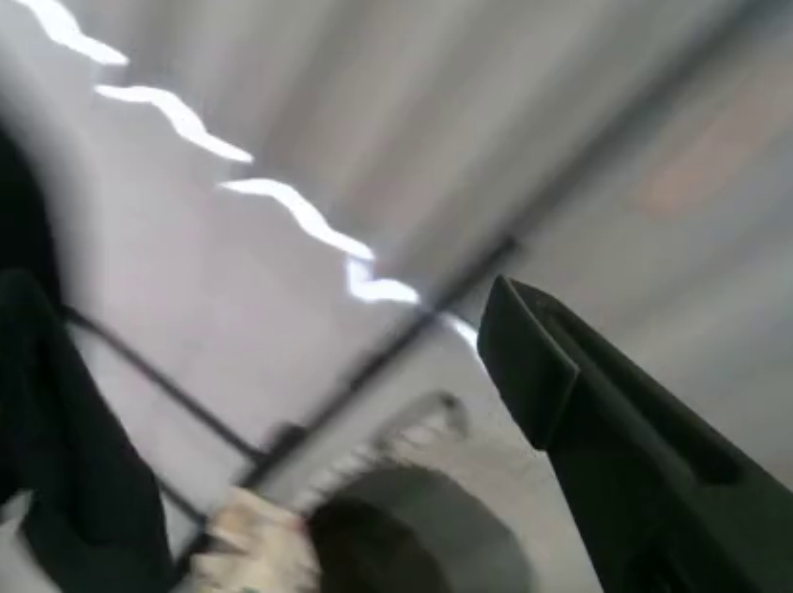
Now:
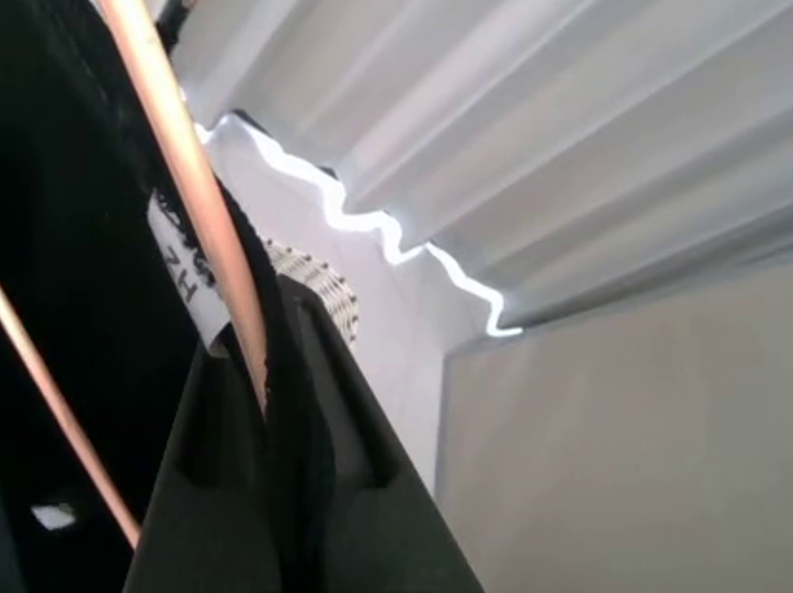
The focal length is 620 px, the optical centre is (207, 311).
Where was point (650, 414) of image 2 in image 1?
out of view
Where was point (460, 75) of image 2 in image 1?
[733, 305]
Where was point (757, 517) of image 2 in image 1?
out of view
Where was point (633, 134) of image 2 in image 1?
out of view
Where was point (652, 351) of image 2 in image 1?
out of view
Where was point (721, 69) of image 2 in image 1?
out of view
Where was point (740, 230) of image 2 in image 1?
out of view
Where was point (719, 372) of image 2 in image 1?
out of view
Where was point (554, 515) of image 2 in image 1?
out of view
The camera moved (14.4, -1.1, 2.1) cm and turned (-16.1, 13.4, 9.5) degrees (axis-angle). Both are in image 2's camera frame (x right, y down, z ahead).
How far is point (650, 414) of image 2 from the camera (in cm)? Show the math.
Match in image 1: out of view, so can't triangulate
Depth ≈ 110.5 cm
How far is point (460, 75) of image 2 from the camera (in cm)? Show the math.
Match in image 1: (733, 305)
Lens distortion: too large to triangulate
Depth ≈ 123.4 cm
